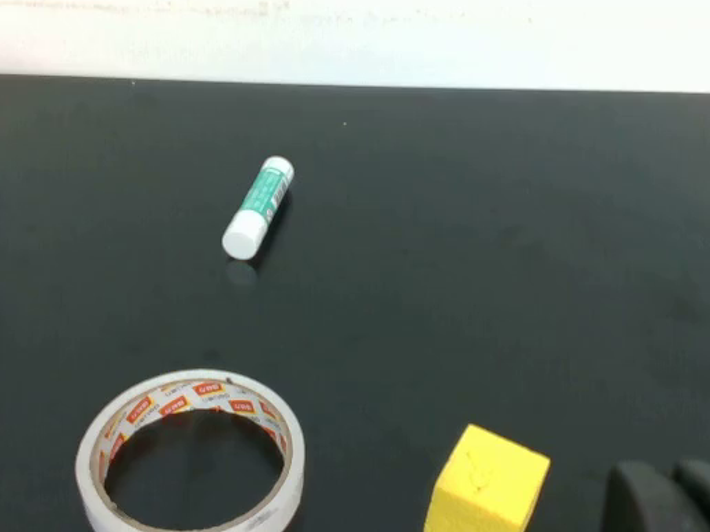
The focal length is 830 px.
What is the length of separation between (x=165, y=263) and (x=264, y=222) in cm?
6.3

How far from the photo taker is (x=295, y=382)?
416 millimetres

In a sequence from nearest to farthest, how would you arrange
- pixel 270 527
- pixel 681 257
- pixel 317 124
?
pixel 270 527 → pixel 681 257 → pixel 317 124

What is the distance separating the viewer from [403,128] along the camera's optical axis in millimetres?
618

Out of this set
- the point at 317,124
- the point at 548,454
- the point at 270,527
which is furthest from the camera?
the point at 317,124

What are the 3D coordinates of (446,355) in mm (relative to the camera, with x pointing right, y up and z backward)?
(48, -47, -439)

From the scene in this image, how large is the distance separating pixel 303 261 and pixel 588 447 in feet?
0.626

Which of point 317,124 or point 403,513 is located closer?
point 403,513

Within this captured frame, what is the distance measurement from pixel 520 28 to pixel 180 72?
0.267 meters

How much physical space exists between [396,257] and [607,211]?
15.2 cm

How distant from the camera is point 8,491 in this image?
0.357 metres

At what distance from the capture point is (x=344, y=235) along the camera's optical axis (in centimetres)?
51.3

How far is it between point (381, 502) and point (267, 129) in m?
0.322

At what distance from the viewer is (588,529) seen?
36.3 centimetres

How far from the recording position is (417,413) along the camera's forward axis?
16.03 inches

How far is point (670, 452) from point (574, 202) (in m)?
0.205

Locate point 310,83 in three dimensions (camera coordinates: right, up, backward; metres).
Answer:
(-0.036, 0.147, -0.674)

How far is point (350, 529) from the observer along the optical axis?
1.160 ft

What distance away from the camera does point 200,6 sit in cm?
63.2

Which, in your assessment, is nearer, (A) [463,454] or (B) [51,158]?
(A) [463,454]

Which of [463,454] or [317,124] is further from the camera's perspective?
[317,124]

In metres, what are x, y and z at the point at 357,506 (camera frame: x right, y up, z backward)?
(0.001, -0.106, -0.363)

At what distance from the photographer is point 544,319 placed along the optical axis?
46.6 cm
